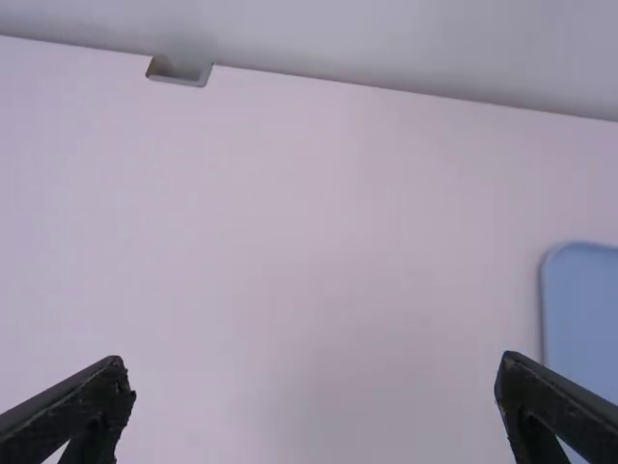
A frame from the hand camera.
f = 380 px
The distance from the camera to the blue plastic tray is 30.7 cm.
